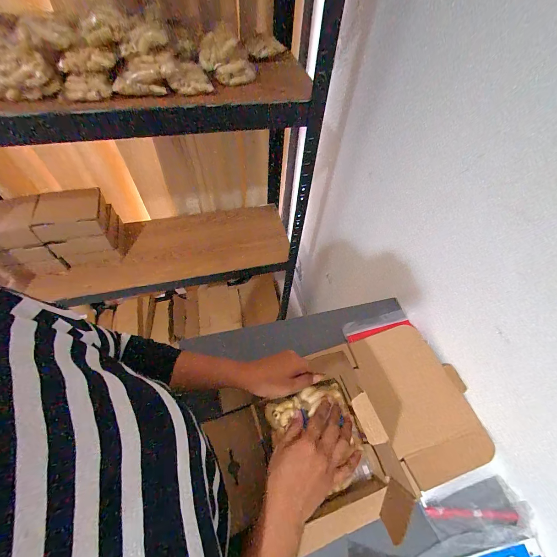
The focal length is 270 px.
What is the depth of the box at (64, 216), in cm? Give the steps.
Edges: (30, 224), (108, 214)
Actual size across the line of sight ≈ 22.2 cm
Size in pixels = √((108 − 30)² + (224 − 214)²) = 79 px
Depth = focal length × actual size / size in pixels = 270 × 22.2 / 79 = 75.9 cm
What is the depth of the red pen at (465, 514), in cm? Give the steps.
Edges: (425, 512), (519, 517)
Actual size across the line of sight ≈ 14.2 cm
Size in pixels = √((519 − 425)² + (517 − 512)²) = 94 px
Depth = focal length × actual size / size in pixels = 270 × 14.2 / 94 = 40.8 cm
